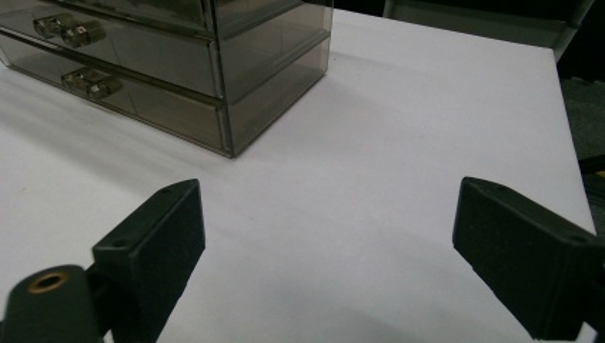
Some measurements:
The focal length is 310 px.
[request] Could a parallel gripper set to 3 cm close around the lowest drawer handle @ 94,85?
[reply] Yes.
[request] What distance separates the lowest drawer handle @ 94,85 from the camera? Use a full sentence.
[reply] Measured from the camera, the lowest drawer handle @ 94,85 is 19.8 cm away.
